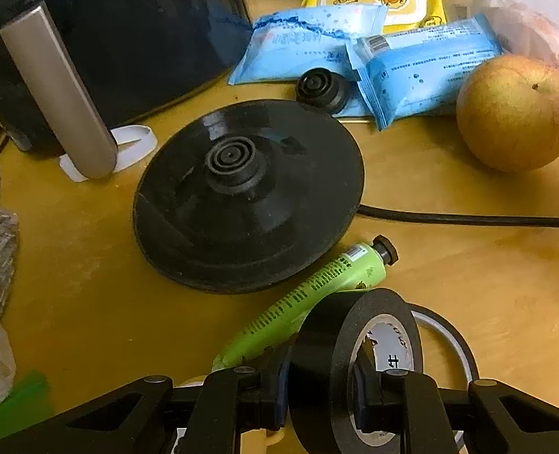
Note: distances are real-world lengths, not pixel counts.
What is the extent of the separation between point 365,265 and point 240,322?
0.07 metres

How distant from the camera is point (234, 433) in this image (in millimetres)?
67

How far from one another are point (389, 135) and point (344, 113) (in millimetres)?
31

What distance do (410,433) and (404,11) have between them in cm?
27.9

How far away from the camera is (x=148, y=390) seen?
0.269 ft

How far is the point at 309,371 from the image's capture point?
4.01 inches

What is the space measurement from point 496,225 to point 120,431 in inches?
6.97

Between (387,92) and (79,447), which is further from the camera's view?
(387,92)

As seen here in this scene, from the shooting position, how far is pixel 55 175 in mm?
291

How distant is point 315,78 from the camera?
23.5 cm

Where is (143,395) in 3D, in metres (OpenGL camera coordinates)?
(-0.031, -0.036, -0.080)

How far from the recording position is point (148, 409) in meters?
0.07

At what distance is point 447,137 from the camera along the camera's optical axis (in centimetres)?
21.0

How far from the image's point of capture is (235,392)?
82mm

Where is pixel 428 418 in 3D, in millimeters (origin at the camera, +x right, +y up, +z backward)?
(28, -37, -67)

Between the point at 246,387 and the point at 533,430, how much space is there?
6.7 centimetres

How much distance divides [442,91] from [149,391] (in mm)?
211

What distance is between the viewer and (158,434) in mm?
73

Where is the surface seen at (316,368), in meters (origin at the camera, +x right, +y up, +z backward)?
(0.009, -0.037, -0.101)
